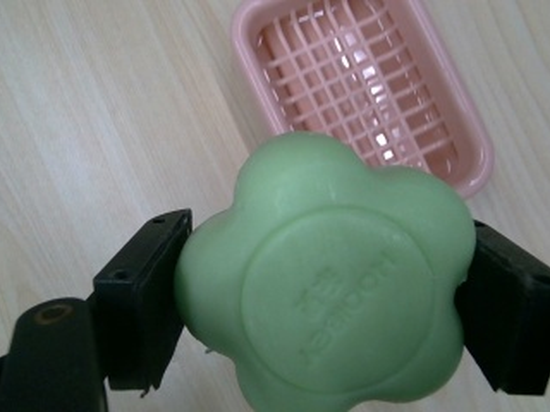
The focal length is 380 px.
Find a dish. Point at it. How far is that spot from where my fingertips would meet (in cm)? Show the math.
Where the fingertips would meet: at (303, 227), depth ≈ 11.2 cm
Dish: at (358, 81), depth ≈ 18.1 cm
Forward = object depth - fingertip depth = 18.1 - 11.2 = 6.9 cm
Right of the fingertips ≈ 3.2 cm
Down from the fingertips ≈ -6.7 cm
Distance = √(forward² + right² + down²) = √(6.9² + 3.2² + (-6.7)²) = 10.1 cm
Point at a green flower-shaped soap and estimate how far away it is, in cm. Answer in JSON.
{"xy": [323, 284], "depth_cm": 6.9}
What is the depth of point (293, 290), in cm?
6.9
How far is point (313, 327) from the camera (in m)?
0.070
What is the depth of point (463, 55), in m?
0.196
